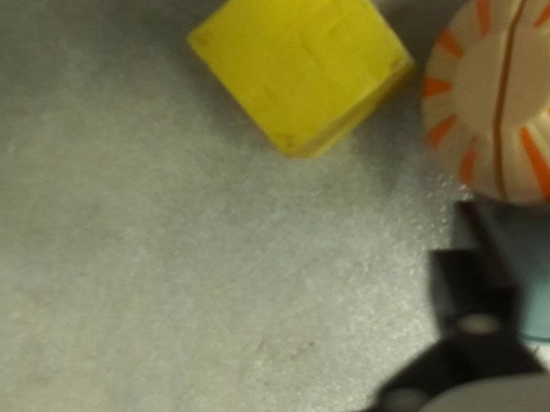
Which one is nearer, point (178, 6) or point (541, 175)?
point (541, 175)

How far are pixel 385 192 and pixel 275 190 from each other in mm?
34

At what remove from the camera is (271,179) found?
191 millimetres

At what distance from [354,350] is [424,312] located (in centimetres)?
2.7

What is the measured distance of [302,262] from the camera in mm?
198

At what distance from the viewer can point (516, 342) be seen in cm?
10.1

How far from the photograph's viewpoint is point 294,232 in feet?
0.64

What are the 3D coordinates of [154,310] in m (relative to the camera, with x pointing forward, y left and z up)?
(0.208, 0.039, -0.034)

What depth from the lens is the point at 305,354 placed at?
8.24 inches

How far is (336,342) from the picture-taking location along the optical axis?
0.21 meters

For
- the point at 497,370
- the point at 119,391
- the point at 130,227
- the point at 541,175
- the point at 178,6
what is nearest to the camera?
the point at 497,370

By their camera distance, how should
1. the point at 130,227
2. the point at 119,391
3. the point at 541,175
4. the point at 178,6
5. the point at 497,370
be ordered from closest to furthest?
the point at 497,370 → the point at 541,175 → the point at 178,6 → the point at 130,227 → the point at 119,391

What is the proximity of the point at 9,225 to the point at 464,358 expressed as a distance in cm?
15.3

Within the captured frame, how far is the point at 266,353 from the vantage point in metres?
0.21

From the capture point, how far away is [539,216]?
137 millimetres

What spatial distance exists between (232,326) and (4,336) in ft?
0.25

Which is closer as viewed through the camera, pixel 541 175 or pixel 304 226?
pixel 541 175

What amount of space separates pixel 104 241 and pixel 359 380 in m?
0.10

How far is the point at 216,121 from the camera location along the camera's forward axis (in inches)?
7.34

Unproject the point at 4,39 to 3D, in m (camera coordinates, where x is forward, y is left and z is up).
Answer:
(0.184, 0.074, 0.046)

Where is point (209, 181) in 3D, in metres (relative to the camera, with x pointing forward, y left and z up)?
(0.192, 0.019, 0.007)

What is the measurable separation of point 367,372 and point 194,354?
5.9cm

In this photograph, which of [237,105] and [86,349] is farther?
[86,349]
